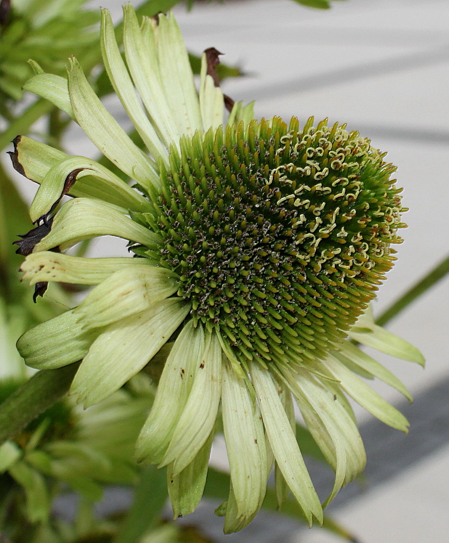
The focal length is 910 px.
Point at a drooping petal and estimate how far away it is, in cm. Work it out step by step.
Location: (243, 447)
Edges: (226, 360), (249, 520)
Span in the image = √((249 − 226)² + (520 − 360)²) = 162 px
Physical span ≈ 2.5 cm
Distance = focal length × physical span ÷ span in the image = 910 × 2.5 ÷ 162 = 14.0 cm
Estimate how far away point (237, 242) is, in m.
0.15
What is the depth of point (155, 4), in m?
0.17
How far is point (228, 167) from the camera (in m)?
0.15
